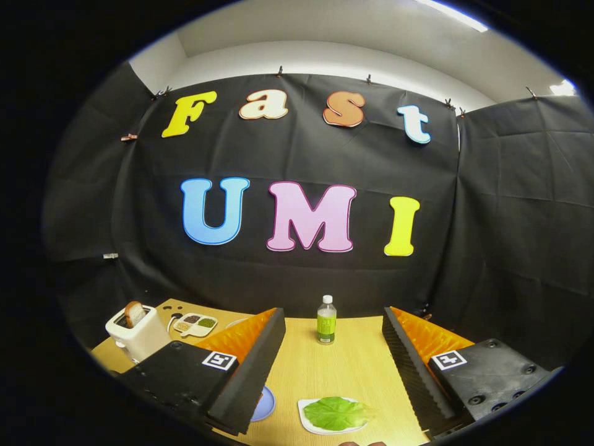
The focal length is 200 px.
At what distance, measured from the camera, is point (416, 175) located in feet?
2.51

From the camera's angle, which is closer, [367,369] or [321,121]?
[367,369]

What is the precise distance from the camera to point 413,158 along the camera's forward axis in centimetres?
76.5

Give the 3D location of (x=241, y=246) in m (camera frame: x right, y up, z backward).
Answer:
(-0.231, -0.107, -0.803)

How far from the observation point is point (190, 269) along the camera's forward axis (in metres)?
0.83

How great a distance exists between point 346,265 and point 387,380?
529mm

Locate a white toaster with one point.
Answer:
(138, 334)

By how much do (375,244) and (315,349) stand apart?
0.51m

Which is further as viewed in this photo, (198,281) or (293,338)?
(198,281)

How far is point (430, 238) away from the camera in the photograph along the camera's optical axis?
76.6cm

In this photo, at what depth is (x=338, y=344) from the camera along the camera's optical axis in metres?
0.54

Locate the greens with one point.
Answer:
(336, 413)

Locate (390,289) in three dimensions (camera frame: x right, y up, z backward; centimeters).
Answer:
(39.9, -33.6, -77.2)

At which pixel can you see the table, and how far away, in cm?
[357, 371], 39.0 cm

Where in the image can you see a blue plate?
(265, 404)

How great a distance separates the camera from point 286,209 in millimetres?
785

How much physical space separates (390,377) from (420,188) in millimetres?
843

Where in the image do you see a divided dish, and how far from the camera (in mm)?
(197, 324), 608 mm

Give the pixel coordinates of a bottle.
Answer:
(326, 319)

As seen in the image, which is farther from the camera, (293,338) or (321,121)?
(321,121)

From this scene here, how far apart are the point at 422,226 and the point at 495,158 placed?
1.796 ft

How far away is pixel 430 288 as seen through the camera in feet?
2.55

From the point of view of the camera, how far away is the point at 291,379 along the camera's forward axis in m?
0.37
